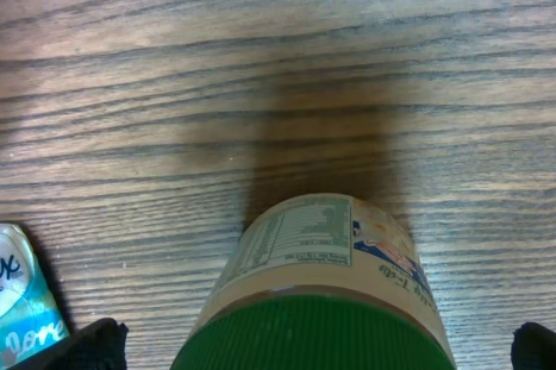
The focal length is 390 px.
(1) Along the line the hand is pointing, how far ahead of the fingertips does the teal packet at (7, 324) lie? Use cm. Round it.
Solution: 3
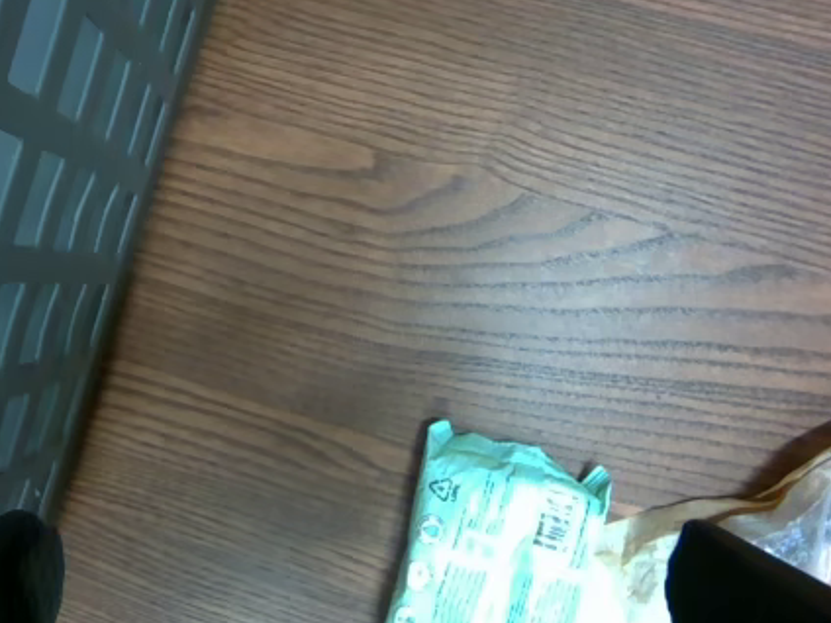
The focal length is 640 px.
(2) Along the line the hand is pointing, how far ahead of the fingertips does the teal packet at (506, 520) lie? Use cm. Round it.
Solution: 13
